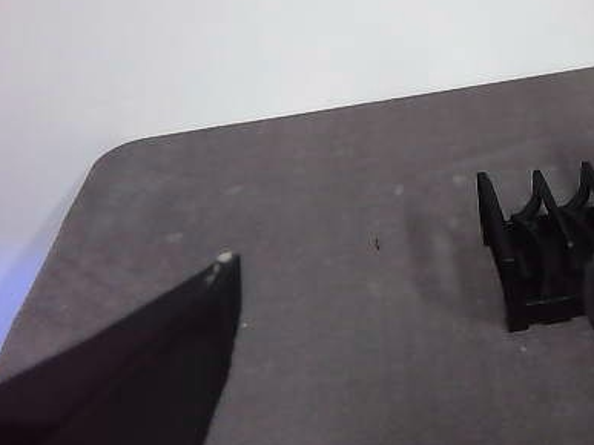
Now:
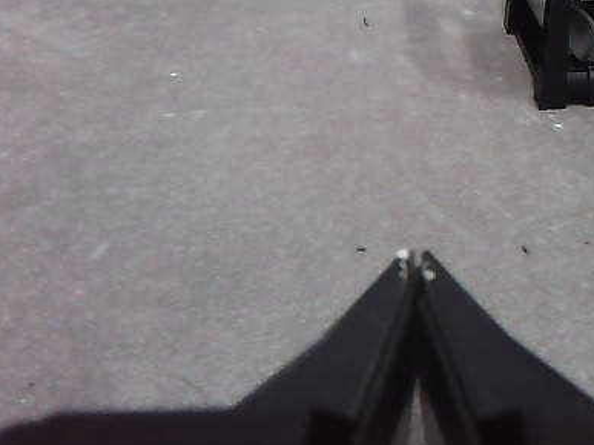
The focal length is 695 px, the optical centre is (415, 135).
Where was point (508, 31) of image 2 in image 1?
[485, 244]
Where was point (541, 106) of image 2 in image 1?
[510, 328]
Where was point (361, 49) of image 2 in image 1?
[376, 279]
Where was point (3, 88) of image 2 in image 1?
hidden
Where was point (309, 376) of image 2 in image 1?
on the gripper
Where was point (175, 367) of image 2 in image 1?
out of view
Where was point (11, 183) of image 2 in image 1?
out of view
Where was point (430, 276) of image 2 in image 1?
on the gripper
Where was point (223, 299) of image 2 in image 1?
out of view
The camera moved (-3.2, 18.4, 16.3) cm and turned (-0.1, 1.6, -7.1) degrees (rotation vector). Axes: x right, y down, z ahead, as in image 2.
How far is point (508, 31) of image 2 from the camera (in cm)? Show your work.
In image 1: (485, 244)
Lens distortion: small
Corrected for the turn = (485, 244) rotated by (0.1, -1.6, 7.1) degrees = (452, 249)
Shift in y = 249 - 31 = 218 px
Pixels from centre = 249 - 135 = 114 px
Depth = (focal length × move down - pixels from centre × move ahead) / shift = (695 × 18.4 - 114 × 16.3) / 218 = (12788 - 1858.2) / 218 = 10929.8 / 218 = 50.1 cm
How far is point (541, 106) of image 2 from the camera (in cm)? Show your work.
In image 1: (510, 328)
Lens distortion: small
Corrected for the turn = (510, 328) rotated by (0.1, -1.6, 7.1) degrees = (466, 335)
Shift in y = 335 - 106 = 229 px
Pixels from centre = 335 - 135 = 200 px
Depth = (focal length × move down - pixels from centre × move ahead) / shift = (695 × 18.4 - 200 × 16.3) / 229 = (12788 - 3260) / 229 = 9528 / 229 = 41.6 cm
